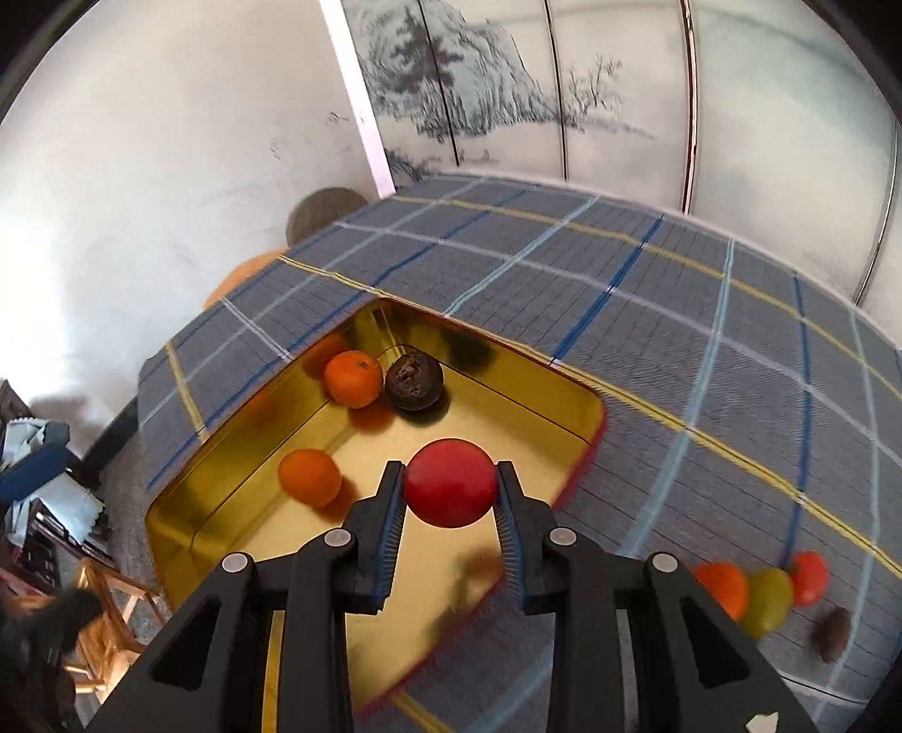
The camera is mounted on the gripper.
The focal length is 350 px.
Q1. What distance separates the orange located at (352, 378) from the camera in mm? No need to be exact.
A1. about 214 millimetres

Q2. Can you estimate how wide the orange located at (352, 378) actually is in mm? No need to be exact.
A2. about 38 millimetres

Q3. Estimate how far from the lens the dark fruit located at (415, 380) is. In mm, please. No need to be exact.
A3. about 213 millimetres

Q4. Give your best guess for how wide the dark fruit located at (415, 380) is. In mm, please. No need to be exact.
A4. about 37 millimetres

